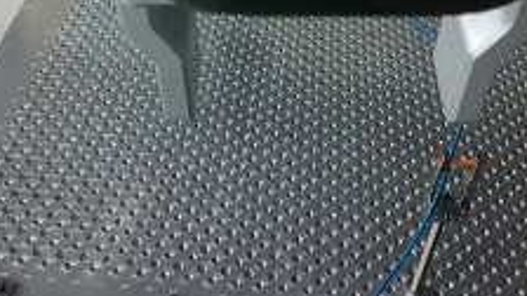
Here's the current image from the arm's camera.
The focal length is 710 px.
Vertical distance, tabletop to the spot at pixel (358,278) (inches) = 0.0
